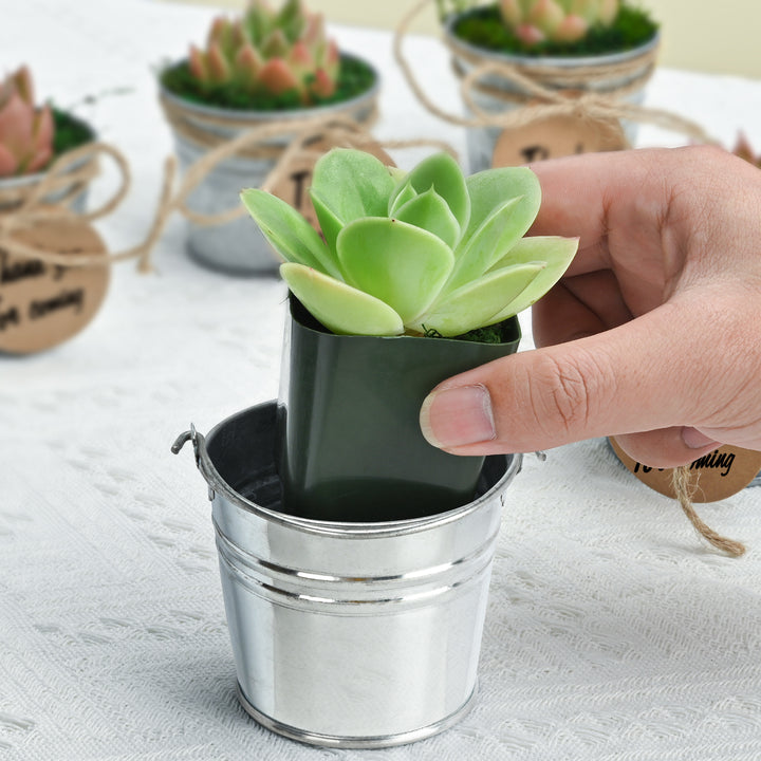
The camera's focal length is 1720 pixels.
From the camera, how far is the silver tin bucket at (347, 598), in metres? Round it.
Answer: 0.37m
What's the depth to the round paper tag at (556, 140), in metres? Round it.
Answer: 0.58m
I'd like the distance from the camera to the blurred background pot at (243, 171). [metres] Round it.
Answer: 0.61m
